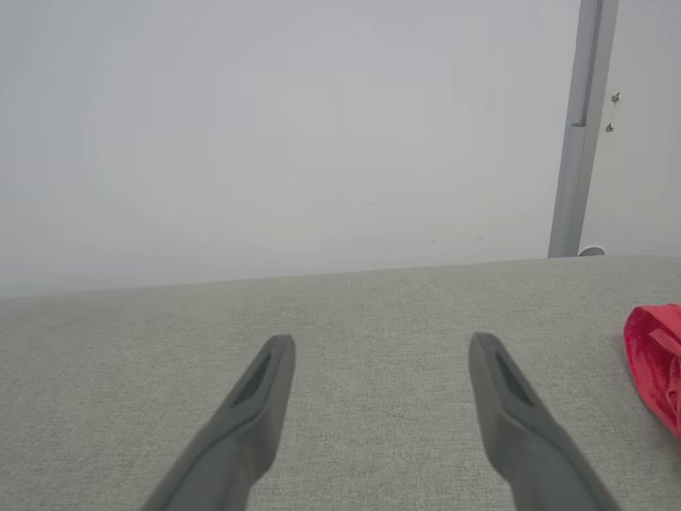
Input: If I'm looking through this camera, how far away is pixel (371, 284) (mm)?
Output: About 413 mm
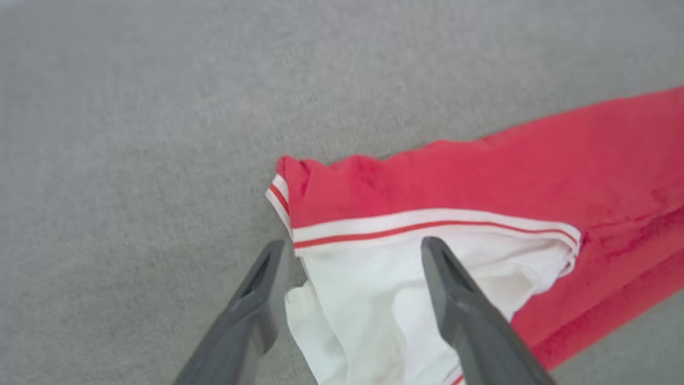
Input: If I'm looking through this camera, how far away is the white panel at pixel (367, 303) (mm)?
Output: About 187 mm
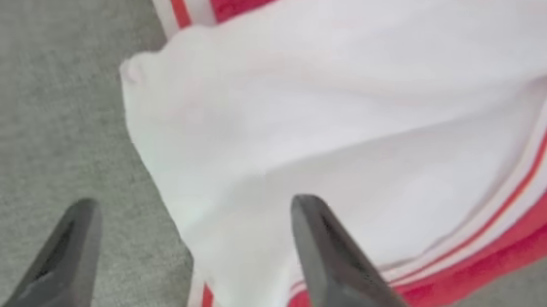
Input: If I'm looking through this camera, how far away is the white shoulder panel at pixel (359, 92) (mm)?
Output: About 147 mm
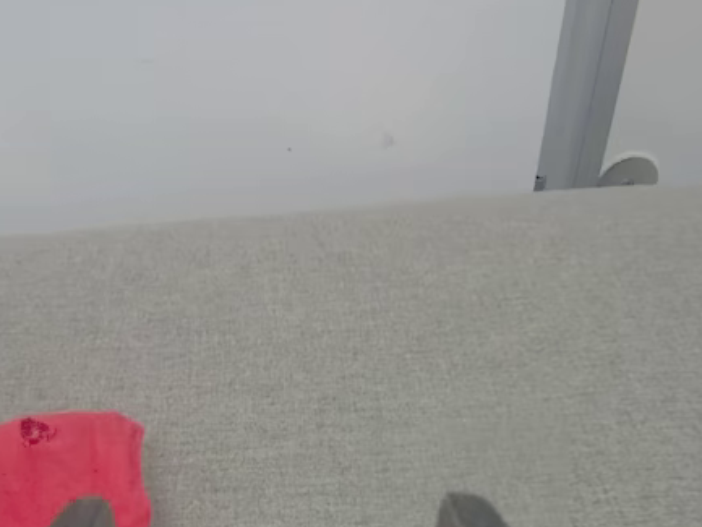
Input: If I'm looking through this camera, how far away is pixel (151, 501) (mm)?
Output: About 231 mm
